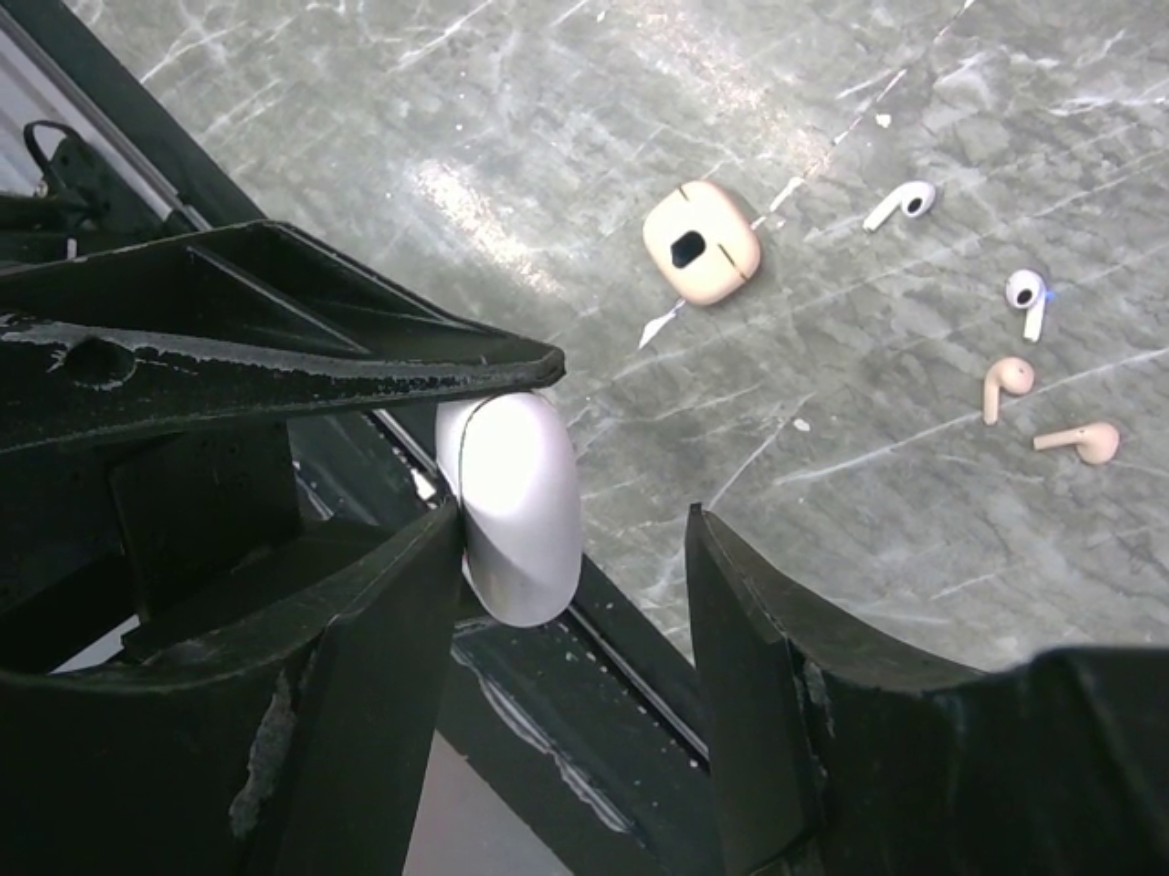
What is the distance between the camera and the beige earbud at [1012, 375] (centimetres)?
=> approx. 31.3 centimetres
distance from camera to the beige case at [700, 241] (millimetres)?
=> approx. 327 millimetres
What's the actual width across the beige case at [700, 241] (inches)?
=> approx. 1.7 inches
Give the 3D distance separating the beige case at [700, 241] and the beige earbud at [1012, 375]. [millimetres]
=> approx. 149 millimetres
